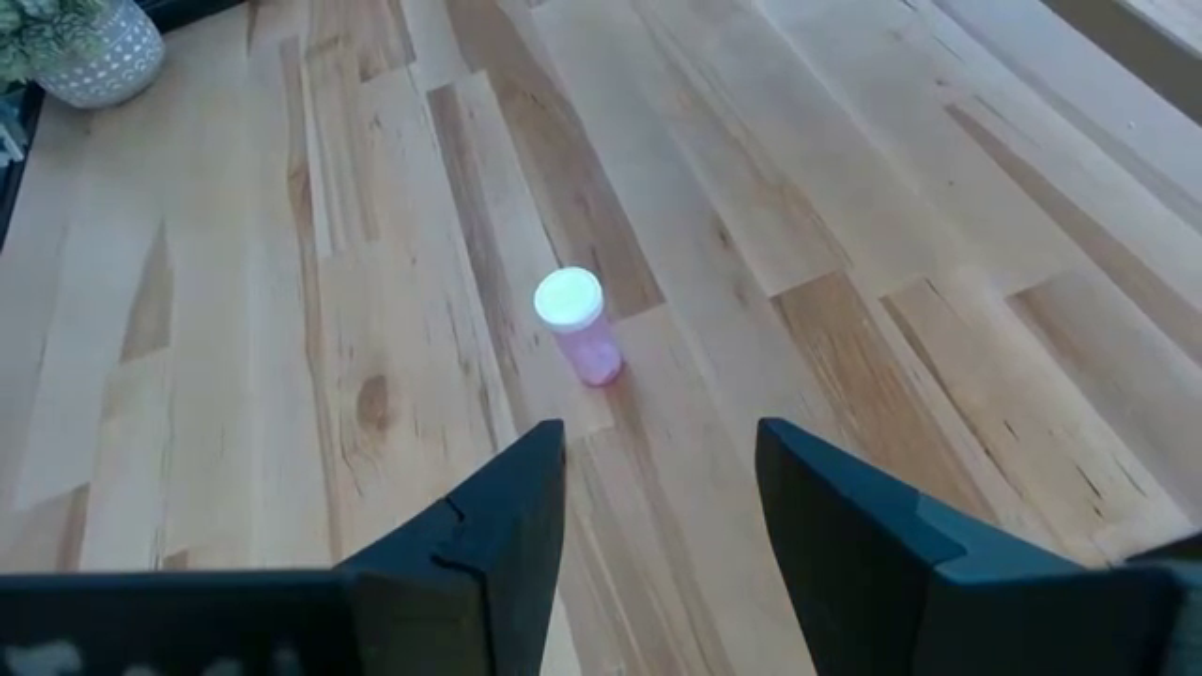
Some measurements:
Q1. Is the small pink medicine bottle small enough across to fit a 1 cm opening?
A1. No

